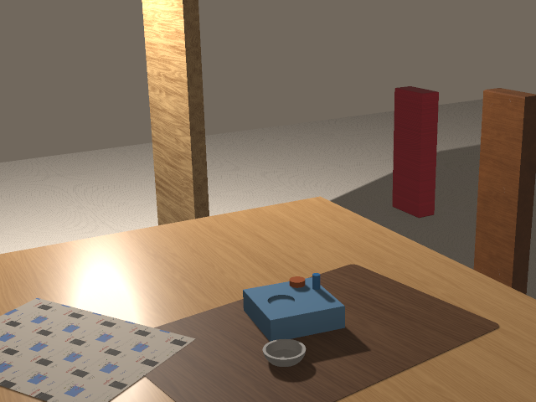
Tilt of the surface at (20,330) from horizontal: 0°
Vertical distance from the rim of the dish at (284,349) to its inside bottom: 0.4 inches
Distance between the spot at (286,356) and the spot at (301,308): 3.4 inches
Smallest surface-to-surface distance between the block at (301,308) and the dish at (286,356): 0.8 inches
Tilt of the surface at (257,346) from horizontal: 0°
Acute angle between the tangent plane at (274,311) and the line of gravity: 90°
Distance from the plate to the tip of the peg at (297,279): 0.3 inches
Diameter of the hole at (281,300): 1.5 inches
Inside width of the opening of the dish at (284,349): 1.9 inches
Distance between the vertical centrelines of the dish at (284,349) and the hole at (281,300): 4.2 inches
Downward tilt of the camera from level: 17°
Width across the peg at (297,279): 0.9 inches
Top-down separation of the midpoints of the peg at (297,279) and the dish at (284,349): 6.4 inches
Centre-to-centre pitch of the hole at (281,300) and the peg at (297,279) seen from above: 2.3 inches
